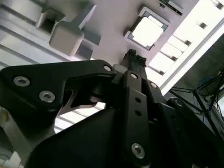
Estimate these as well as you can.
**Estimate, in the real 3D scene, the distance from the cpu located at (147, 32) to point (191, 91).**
roughly 114.1 centimetres

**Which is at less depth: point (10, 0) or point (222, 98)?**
point (10, 0)

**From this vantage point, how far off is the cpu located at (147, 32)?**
roughly 30.0 centimetres

